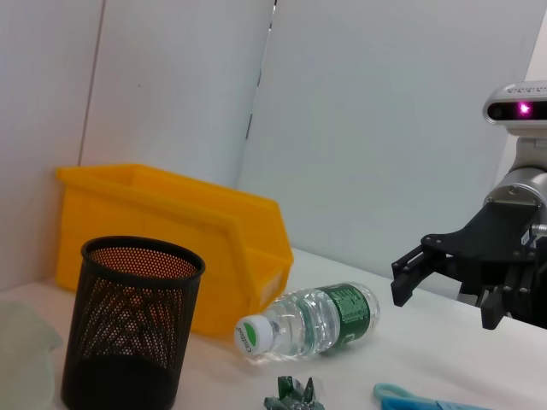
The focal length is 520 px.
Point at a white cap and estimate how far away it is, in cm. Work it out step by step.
Pixel: (253, 335)
Edge pixels: (234, 335), (273, 335)
Size in the image = 273 - 234 = 39 px
Actual size ≈ 3.3 cm
Depth = focal length * actual size / size in the image = 520 * 3.3 / 39 = 44.0 cm
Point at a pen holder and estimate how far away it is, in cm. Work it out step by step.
Pixel: (139, 282)
Edge pixels: (72, 318), (188, 336)
Size in the image = sqrt((188 - 72)^2 + (336 - 318)^2) = 117 px
Actual size ≈ 7.6 cm
Depth = focal length * actual size / size in the image = 520 * 7.6 / 117 = 33.8 cm
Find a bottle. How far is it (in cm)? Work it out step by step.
Pixel: (306, 322)
Edge pixels: (299, 290), (313, 353)
Size in the image = sqrt((313 - 299)^2 + (353 - 290)^2) = 65 px
Actual size ≈ 5.9 cm
Depth = focal length * actual size / size in the image = 520 * 5.9 / 65 = 47.2 cm
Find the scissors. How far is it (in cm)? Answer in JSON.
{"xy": [391, 396], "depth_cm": 43.8}
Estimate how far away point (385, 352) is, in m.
0.550
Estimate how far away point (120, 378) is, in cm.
33.3
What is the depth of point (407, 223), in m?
0.827
